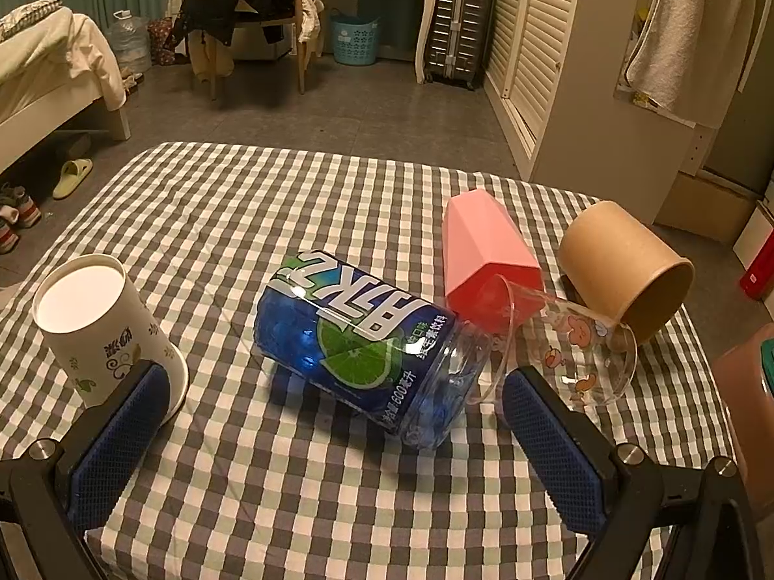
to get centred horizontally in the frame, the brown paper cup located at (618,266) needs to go left.
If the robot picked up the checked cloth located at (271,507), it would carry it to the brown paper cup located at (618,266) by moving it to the right in the frame.
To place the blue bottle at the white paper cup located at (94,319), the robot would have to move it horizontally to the left in the image.
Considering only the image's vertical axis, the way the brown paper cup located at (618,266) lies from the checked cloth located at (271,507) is up.
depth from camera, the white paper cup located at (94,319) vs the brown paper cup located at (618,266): closer
